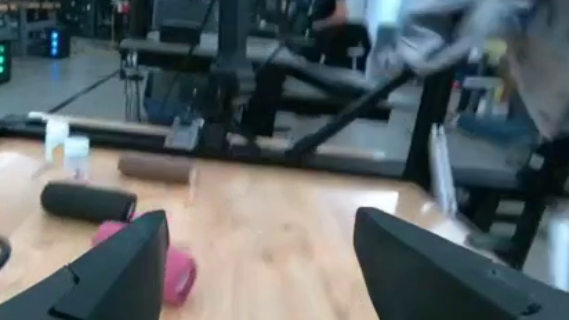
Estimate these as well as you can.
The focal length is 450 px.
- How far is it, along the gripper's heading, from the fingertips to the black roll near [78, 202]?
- around 357 mm
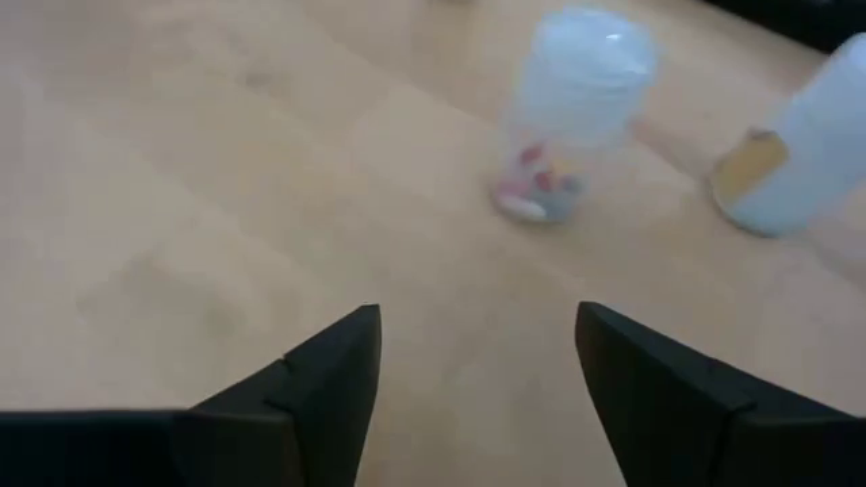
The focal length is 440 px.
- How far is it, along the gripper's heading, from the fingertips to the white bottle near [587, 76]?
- around 20 mm
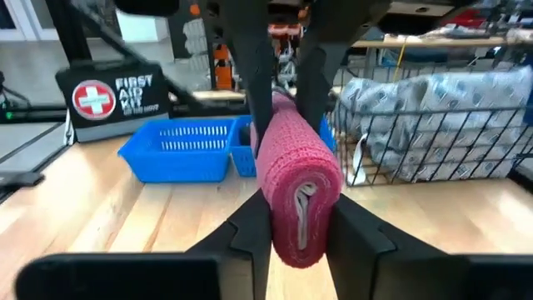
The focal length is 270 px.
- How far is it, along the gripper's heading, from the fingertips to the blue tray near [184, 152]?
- around 237 mm
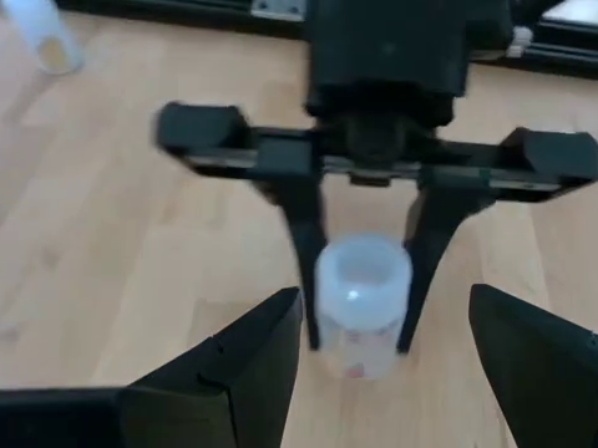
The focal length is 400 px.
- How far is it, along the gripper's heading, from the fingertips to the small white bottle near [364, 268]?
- around 35 mm
